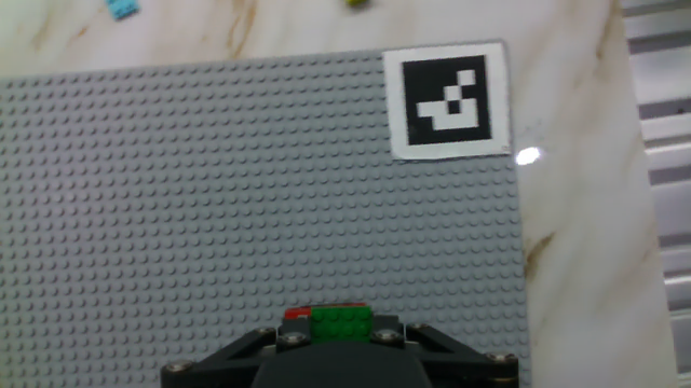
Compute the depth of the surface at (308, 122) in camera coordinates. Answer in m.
0.293
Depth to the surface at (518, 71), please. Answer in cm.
29.3
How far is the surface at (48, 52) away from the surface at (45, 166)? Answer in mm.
69
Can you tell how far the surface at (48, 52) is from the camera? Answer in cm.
29.4
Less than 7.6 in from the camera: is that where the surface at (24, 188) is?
no
